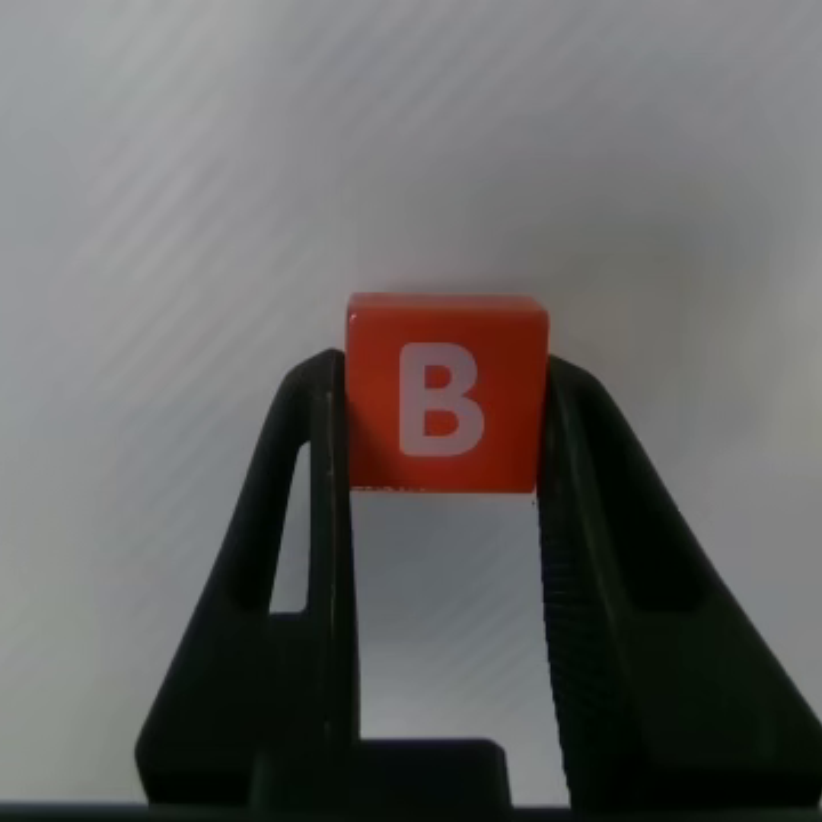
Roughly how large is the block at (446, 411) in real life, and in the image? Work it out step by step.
True span ≈ 3.0 cm
Endpoints: (446, 295), (446, 489)
Span in the image = 489 - 295 = 194 px
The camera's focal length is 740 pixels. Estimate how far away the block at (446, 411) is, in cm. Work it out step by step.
Depth = focal length · true span / span in the image = 740 · 3.0 / 194 = 11.4 cm
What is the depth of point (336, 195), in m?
0.13
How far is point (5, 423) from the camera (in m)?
0.15
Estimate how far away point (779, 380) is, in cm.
14.6
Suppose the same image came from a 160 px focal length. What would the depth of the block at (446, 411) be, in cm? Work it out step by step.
Depth = focal length · true span / span in the image = 160 · 3.0 / 194 = 2.5 cm
